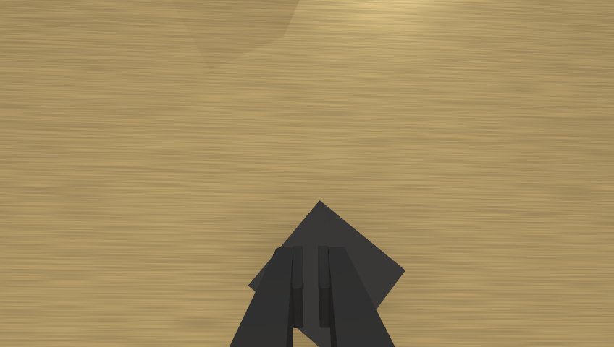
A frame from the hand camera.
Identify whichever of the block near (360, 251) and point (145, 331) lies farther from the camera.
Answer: Point (145, 331)
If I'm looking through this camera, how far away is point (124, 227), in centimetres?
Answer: ~20.1 centimetres
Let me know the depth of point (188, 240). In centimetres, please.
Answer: ~20.1 centimetres
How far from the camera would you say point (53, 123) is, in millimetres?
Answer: ~211 millimetres
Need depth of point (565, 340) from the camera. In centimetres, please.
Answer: ~19.9 centimetres
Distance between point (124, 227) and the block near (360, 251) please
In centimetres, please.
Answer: ~10.4 centimetres
